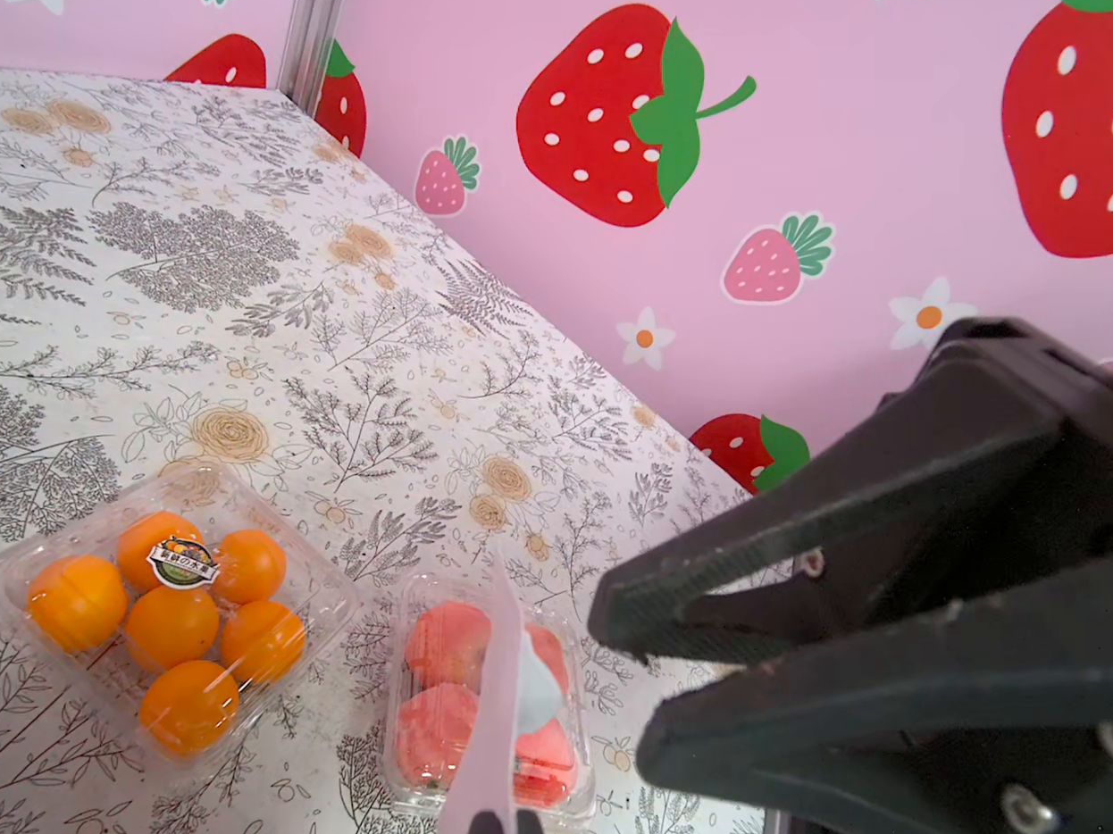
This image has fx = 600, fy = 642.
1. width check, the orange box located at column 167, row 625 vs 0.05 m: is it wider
yes
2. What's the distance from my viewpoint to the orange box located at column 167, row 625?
227 mm
